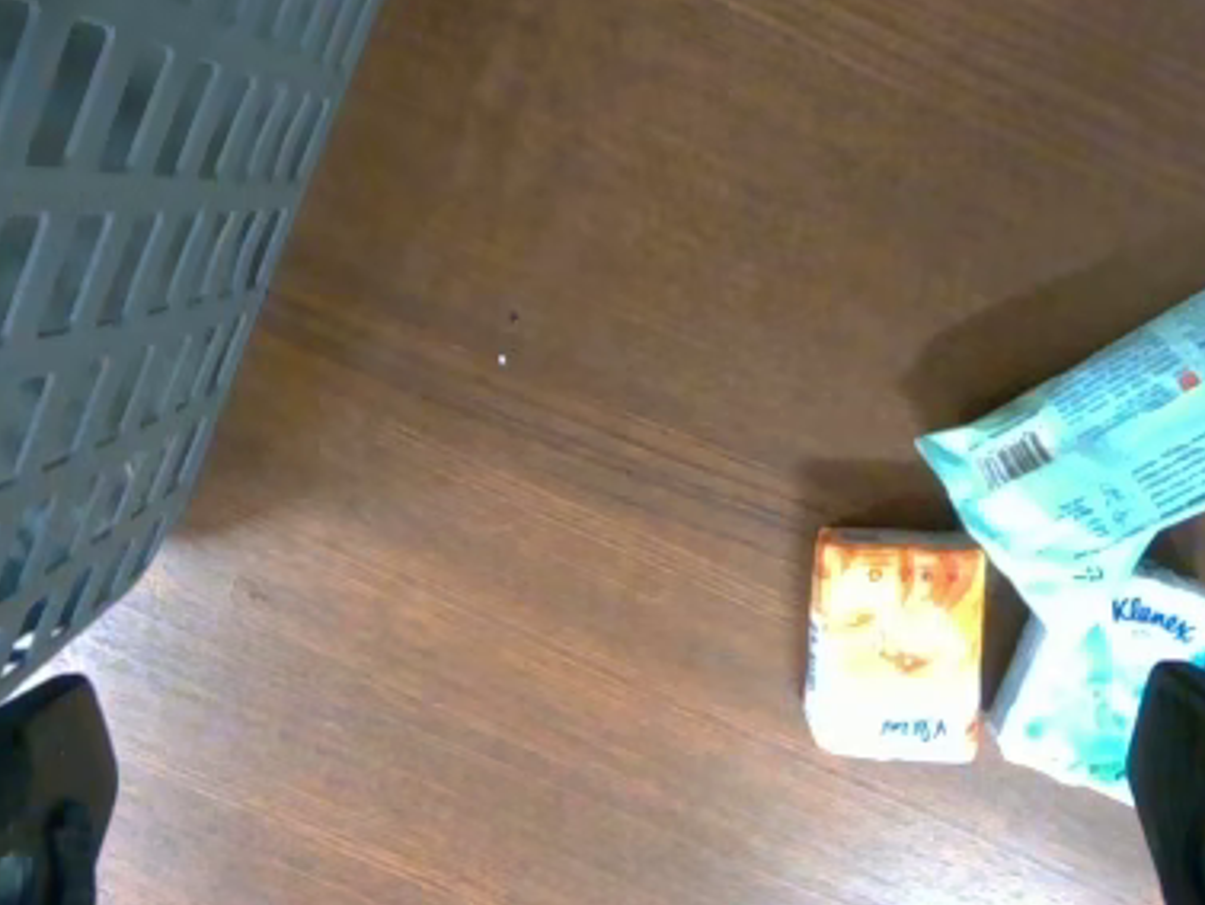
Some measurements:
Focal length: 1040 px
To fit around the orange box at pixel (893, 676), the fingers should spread 5.6cm.
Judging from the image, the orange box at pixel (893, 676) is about 7.8cm long.
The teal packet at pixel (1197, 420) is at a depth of 32.0cm.
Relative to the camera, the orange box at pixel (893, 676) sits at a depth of 34.7cm.
